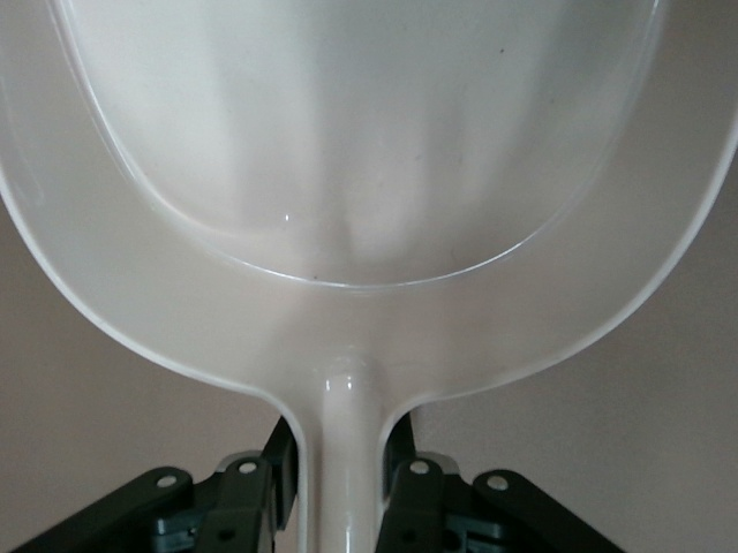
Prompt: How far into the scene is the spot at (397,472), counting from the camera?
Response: 0.117 metres.

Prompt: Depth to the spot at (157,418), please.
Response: 0.226 metres.

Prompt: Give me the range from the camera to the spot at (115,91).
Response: 0.168 metres.

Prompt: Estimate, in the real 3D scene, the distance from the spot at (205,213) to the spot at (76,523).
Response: 0.121 metres.

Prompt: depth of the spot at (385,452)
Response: 0.138 metres.

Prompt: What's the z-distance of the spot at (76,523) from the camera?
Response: 0.094 metres.

